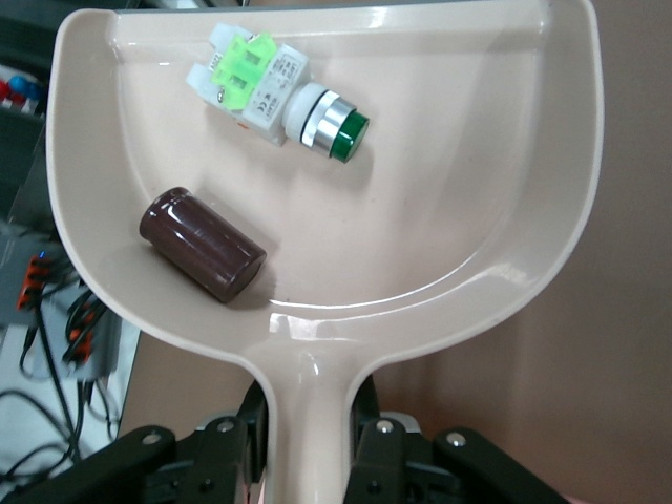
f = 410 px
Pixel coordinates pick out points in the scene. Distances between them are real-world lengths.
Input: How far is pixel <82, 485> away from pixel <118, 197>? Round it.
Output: Close to 5 inches.
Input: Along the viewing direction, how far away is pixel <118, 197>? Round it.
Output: I'd estimate 8 inches.
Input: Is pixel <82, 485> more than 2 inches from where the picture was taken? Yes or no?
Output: Yes.
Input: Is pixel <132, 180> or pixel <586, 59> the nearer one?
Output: Pixel <586, 59> is closer to the camera.
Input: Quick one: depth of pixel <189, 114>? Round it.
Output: That's 8 inches.
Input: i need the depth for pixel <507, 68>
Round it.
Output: 8 inches, roughly.
